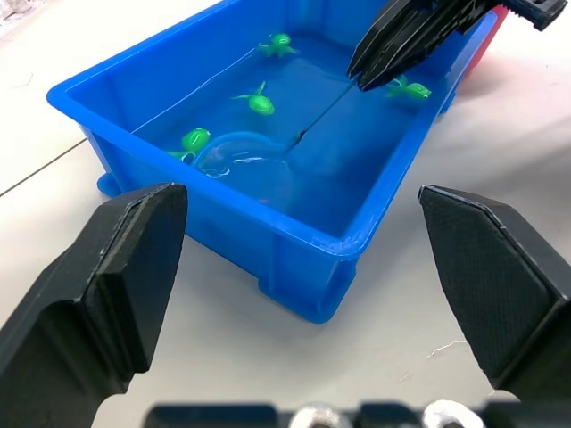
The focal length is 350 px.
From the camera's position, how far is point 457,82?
0.216 meters

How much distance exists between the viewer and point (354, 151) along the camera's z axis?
0.266 metres

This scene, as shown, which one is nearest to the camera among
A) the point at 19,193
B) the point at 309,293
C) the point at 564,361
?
the point at 564,361

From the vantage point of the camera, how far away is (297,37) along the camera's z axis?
0.351m

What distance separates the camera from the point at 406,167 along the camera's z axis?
0.175 m

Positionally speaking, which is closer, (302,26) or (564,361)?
(564,361)

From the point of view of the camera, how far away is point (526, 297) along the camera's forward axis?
0.060 meters

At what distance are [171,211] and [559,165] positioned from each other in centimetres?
34.2

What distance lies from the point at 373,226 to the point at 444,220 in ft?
0.211

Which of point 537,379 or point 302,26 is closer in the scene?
point 537,379

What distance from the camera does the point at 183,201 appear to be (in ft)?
0.312

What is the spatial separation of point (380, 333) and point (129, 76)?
8.56 inches

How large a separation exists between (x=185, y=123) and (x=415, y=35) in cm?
16.7

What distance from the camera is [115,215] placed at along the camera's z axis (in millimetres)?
69

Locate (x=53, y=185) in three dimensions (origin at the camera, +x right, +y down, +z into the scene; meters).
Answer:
(-0.165, -0.021, 0.248)

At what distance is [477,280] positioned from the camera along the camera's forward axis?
0.073m

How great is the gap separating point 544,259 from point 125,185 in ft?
0.706

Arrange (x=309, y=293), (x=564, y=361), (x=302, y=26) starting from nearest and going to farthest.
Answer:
(x=564, y=361) → (x=309, y=293) → (x=302, y=26)

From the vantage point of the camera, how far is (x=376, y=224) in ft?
0.503

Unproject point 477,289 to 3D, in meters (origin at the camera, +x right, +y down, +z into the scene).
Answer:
(0.040, 0.016, 0.073)

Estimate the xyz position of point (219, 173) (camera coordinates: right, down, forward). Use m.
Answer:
(-0.045, -0.028, 0.243)

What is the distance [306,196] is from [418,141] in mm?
83

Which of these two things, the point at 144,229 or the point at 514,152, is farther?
the point at 514,152
